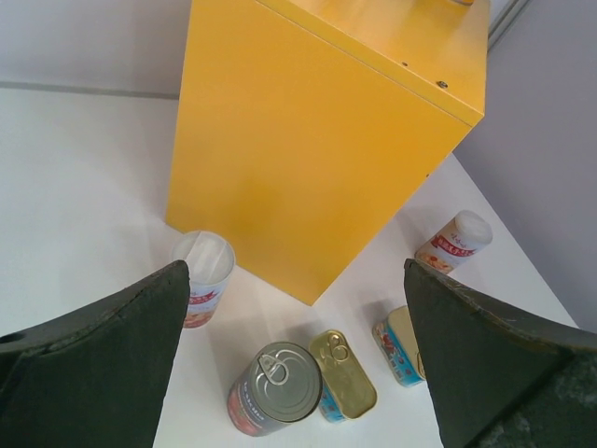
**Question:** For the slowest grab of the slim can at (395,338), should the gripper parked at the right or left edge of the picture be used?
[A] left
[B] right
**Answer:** A

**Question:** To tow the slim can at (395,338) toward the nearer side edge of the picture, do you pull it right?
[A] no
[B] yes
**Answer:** B

